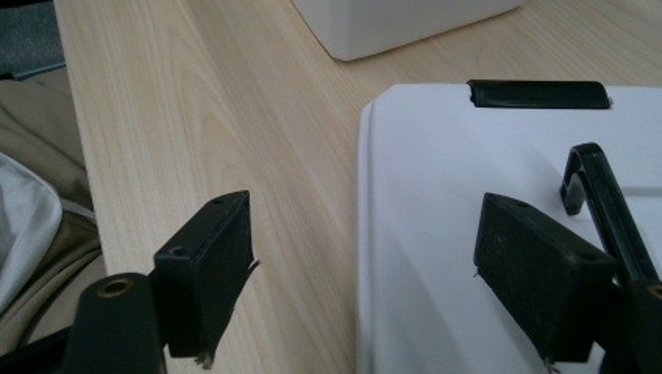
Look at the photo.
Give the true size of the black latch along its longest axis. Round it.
7 cm
